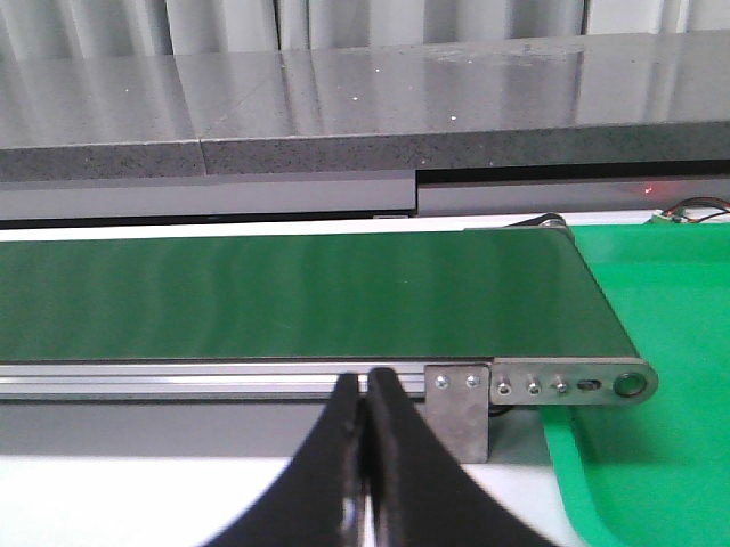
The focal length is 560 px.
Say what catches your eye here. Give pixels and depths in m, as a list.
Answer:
- green tray (673, 308): 0.435 m
- roller bracket (570, 386): 0.286 m

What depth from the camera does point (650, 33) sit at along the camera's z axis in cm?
105.1

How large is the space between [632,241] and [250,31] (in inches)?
34.45

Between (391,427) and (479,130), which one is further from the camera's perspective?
(479,130)

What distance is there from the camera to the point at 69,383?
312 mm

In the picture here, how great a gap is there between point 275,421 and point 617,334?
20.9 centimetres

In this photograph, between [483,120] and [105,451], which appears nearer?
[105,451]

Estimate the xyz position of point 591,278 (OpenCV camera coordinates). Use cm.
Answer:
(14.5, 1.2, 35.7)

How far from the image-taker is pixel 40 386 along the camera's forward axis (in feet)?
1.030

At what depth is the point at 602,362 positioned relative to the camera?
0.282m

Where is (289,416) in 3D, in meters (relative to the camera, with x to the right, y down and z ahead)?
(-0.046, 0.100, 0.361)

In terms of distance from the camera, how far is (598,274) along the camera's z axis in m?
0.483

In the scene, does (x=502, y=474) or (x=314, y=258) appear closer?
(x=502, y=474)

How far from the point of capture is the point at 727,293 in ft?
1.467

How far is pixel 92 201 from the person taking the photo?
0.628 metres

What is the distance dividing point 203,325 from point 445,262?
0.535 feet

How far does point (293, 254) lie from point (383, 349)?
131mm

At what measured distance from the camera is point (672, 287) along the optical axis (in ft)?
1.510
